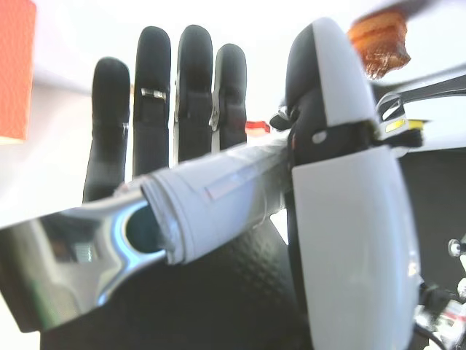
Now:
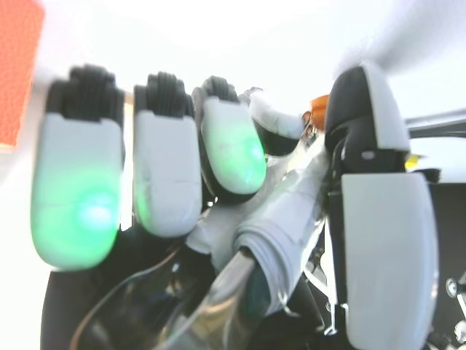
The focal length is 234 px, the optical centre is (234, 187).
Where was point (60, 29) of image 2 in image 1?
[53, 24]
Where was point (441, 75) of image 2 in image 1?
[432, 32]
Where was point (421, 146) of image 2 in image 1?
[423, 109]
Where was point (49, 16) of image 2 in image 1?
[40, 13]
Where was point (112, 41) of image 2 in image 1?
[103, 31]
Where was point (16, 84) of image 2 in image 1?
[19, 81]
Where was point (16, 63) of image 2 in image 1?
[16, 62]
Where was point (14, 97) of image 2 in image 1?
[18, 94]
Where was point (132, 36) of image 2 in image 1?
[121, 23]
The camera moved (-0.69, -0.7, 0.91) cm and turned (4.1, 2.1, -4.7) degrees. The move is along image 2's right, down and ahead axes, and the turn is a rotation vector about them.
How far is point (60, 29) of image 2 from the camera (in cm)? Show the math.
Same point in image 1: (53, 24)
Lens distortion: too large to triangulate
Depth ≈ 16.9 cm
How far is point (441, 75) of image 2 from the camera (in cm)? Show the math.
Same point in image 1: (432, 32)
Lens distortion: too large to triangulate
Depth ≈ 17.0 cm
